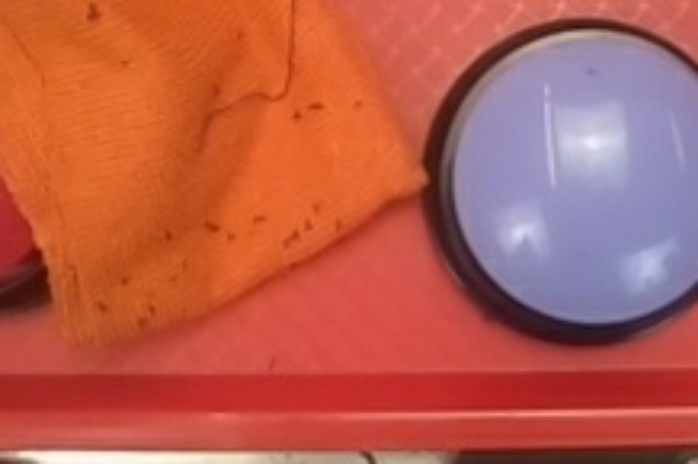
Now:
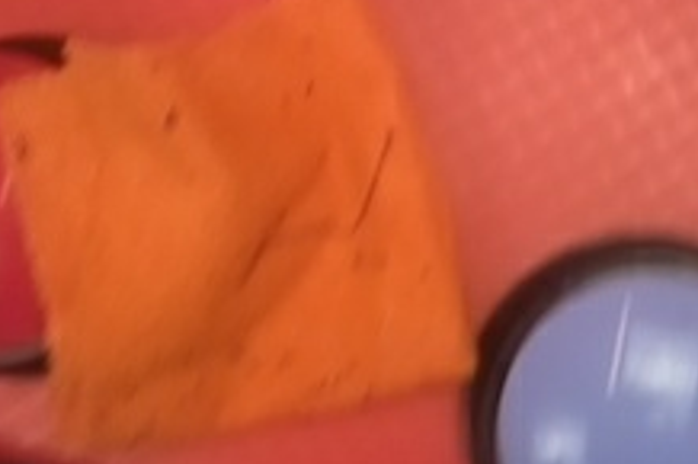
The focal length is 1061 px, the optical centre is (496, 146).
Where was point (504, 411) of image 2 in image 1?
[461, 206]
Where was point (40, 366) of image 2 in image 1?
[38, 284]
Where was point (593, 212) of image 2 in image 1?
[495, 25]
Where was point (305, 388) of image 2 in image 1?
[282, 241]
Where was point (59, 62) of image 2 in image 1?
out of view
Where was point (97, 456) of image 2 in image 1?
[113, 363]
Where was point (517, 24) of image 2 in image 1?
out of view
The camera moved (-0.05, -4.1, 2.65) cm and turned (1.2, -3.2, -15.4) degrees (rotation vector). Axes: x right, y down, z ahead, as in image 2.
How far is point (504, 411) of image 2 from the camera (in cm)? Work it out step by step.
Same point in image 1: (461, 206)
Lens distortion: small
With the camera's turn undone = (461, 206) rotated by (-1.2, 3.2, 15.4) degrees = (502, 224)
Disparity in y = 224 − 411 = -187 px
Pixels from centre = 224 − 146 = 78 px
Depth = (focal length × move down − pixels from centre × move ahead) ÷ disparity = (1061 × (-4.1) − 78 × 2.65) ÷ (-187) = (-4350.1 − 206.7) ÷ (-187) = -4556.8 ÷ (-187) = 24.4 cm
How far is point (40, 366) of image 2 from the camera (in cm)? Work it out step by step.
Same point in image 1: (38, 284)
Lens distortion: too large to triangulate
Depth by eye ≈ 25.5 cm
